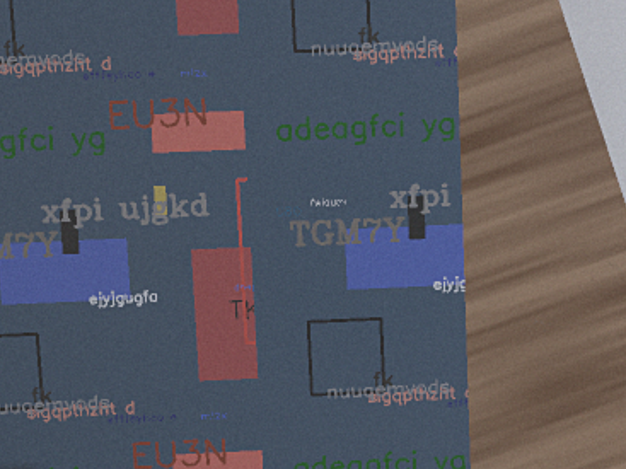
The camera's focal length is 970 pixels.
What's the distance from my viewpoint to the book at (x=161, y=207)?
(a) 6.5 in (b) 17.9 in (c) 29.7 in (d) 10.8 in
d

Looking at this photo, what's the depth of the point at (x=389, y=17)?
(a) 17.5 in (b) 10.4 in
b

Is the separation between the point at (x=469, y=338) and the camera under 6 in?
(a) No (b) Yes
a

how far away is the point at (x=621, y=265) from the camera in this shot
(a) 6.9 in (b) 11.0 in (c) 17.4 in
b

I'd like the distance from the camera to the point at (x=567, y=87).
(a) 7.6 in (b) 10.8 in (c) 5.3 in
b

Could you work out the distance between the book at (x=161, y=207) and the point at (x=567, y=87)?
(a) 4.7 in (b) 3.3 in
a

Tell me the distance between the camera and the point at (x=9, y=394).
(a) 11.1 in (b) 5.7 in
a

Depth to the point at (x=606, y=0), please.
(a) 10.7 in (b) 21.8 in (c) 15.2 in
a

